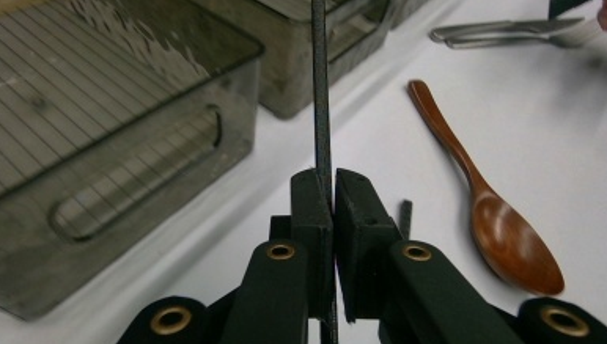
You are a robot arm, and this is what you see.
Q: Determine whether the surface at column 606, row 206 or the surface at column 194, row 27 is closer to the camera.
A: surface at column 194, row 27
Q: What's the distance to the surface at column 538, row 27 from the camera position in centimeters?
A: 38.1
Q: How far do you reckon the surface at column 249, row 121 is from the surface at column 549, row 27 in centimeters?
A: 37.8
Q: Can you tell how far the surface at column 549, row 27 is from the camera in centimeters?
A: 38.3
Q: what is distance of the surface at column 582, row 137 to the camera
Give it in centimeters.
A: 29.1
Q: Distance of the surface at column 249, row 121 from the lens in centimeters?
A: 20.1
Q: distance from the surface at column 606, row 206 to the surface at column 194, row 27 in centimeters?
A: 30.7
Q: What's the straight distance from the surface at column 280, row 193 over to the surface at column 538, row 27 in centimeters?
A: 36.5
